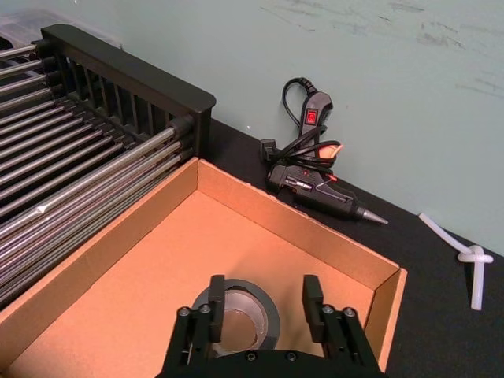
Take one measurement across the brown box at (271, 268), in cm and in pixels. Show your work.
Real span ≈ 24.0 cm
Opposite edges: (56, 268), (399, 268)
Span in pixels = 399 - 56 = 343 px
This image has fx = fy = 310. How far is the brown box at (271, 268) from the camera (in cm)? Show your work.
Distance = focal length · real span / span in pixels = 310 · 24.0 / 343 = 21.7 cm
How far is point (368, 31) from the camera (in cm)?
25.7
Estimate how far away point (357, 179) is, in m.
0.347
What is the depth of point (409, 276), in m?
0.280
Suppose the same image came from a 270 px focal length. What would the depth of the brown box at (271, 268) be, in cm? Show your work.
Distance = focal length · real span / span in pixels = 270 · 24.0 / 343 = 18.9 cm
